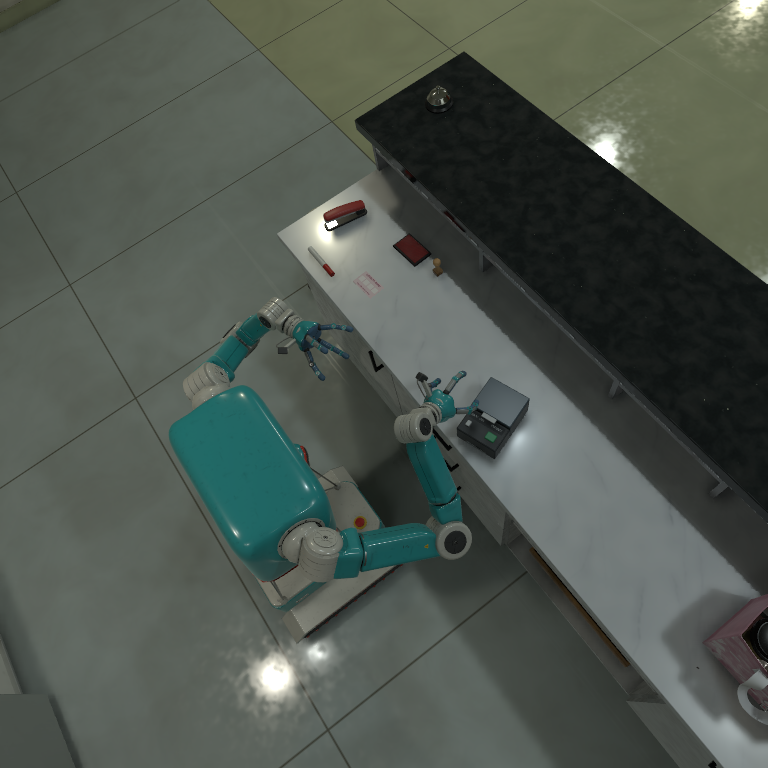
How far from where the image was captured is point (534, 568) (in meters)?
2.230

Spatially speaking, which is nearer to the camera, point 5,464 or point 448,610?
point 448,610

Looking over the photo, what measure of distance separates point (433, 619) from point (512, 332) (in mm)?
1109

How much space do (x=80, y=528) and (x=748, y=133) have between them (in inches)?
137.42

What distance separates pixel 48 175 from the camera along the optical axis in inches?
140.63

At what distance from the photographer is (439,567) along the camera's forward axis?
2380 millimetres

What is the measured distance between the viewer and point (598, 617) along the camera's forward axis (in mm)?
1504

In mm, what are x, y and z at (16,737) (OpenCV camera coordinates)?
(-1172, 1128, 2046)

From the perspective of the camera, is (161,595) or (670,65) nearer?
(161,595)

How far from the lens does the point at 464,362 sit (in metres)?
1.835

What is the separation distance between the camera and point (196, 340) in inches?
116.63

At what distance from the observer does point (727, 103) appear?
3.133 meters

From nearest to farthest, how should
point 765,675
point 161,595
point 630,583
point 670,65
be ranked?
point 765,675
point 630,583
point 161,595
point 670,65

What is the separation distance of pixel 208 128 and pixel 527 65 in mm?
1768

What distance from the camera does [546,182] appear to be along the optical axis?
1769mm

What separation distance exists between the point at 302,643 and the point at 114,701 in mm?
717

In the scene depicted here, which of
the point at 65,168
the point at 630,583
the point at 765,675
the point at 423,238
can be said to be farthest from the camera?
the point at 65,168

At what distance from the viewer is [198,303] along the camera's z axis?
3052 mm

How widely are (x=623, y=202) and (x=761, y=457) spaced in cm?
74.1

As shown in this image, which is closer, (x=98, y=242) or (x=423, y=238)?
(x=423, y=238)

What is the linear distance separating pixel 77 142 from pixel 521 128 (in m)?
2.866

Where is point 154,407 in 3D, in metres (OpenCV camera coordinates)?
(-1.016, 0.104, 2.840)

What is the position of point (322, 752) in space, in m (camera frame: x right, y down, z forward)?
(-0.208, 1.248, 2.173)
